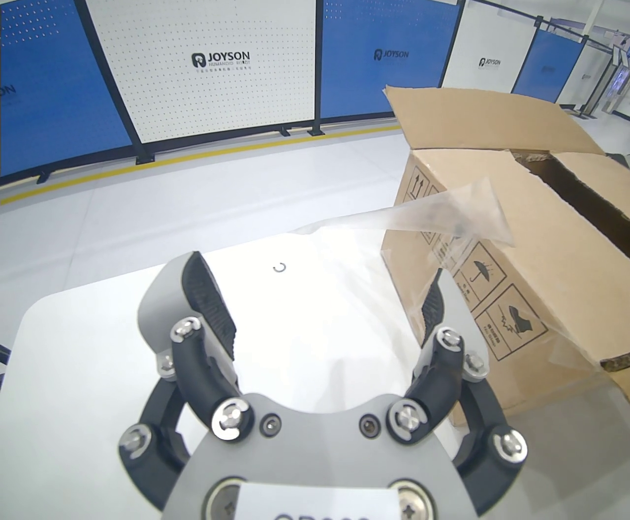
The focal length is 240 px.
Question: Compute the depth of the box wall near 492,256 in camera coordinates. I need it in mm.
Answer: about 162 mm

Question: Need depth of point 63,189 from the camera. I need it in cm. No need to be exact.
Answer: about 152 cm

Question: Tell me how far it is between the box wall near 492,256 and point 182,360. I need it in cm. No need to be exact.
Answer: about 19 cm

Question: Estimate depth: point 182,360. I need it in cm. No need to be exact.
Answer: about 7 cm

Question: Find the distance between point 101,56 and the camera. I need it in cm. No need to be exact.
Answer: about 130 cm

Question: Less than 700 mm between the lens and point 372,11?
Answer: no

